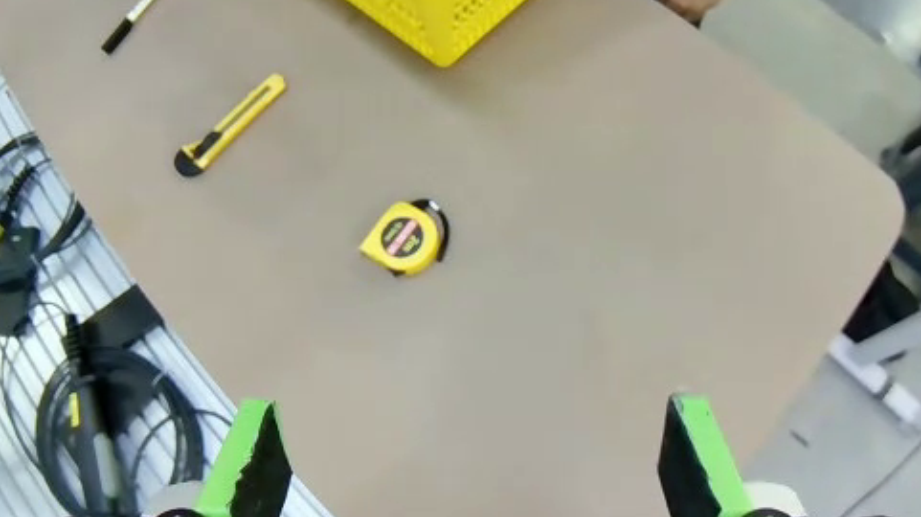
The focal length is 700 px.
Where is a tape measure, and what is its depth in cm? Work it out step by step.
Position in the image: (410, 238)
Edge pixels: (383, 266), (440, 209)
Size in pixels = sqrt((440 - 383)**2 + (266 - 209)**2) = 81 px
Actual size ~ 7.3 cm
Depth = focal length * actual size / size in pixels = 700 * 7.3 / 81 = 63.1 cm
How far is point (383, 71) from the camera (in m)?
0.71
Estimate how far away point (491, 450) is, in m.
0.56
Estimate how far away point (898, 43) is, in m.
1.78
